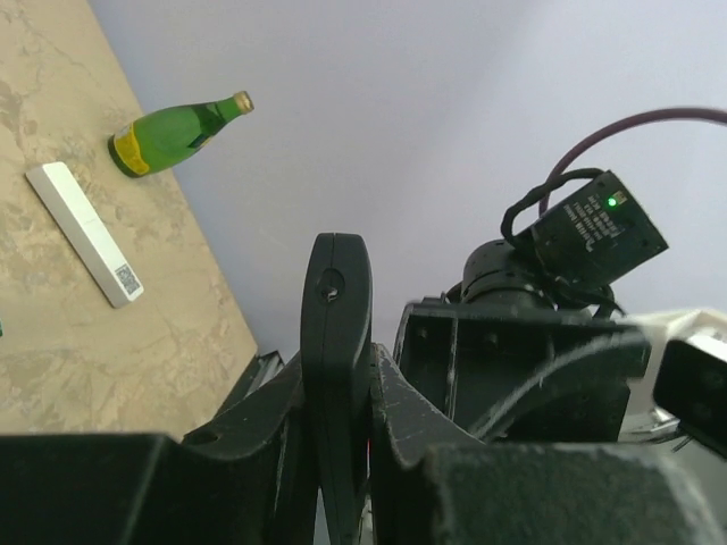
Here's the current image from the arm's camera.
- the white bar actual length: 14.6cm
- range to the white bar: 40.1cm
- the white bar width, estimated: 3.5cm
